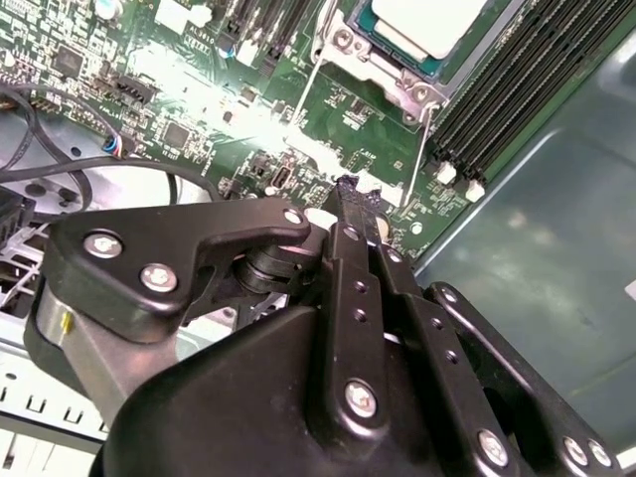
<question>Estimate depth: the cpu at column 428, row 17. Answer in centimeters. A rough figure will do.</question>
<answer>The depth is 17 cm.</answer>
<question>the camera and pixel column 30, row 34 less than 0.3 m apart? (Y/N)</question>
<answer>Y</answer>
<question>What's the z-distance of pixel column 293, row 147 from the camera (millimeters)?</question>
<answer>214 mm or so.</answer>
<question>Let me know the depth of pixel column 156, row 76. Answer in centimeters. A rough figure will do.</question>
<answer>The camera is 19 cm from pixel column 156, row 76.</answer>
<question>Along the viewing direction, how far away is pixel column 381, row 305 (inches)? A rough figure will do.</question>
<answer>Approximately 4 in.</answer>
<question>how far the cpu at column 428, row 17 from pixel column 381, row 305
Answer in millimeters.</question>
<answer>I get 143 mm.</answer>
